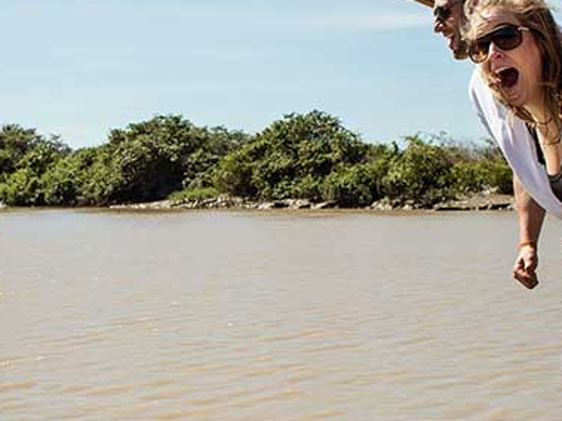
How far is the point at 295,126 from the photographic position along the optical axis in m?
42.9

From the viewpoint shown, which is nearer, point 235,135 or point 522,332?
point 522,332

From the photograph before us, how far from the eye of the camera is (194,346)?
10095mm

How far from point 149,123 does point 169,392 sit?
43734mm

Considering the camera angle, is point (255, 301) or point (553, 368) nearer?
point (553, 368)

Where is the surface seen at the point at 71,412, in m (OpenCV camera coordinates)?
(-1.43, 1.38, 7.72)

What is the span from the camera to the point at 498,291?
13.0 meters

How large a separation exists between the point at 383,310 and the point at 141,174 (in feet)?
123

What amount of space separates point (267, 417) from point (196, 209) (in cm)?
3456

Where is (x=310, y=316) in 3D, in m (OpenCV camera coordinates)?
(0.29, 1.08, 11.74)

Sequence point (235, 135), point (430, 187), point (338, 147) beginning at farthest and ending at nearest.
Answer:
point (235, 135), point (338, 147), point (430, 187)

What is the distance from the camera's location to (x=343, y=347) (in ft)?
32.1

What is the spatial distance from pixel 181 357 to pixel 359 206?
26626mm

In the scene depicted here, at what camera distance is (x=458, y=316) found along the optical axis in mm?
11208

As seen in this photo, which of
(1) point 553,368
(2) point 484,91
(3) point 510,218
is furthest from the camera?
(3) point 510,218

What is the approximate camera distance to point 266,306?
12.6 meters

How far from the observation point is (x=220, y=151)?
162 feet

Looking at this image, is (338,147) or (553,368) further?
(338,147)

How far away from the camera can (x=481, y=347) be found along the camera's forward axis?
9.43m

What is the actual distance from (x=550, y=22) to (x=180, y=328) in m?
8.87

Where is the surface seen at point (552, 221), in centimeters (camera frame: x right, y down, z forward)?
(582, 26, 2563)

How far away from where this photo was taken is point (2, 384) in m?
8.78

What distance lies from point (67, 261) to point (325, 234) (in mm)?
6344
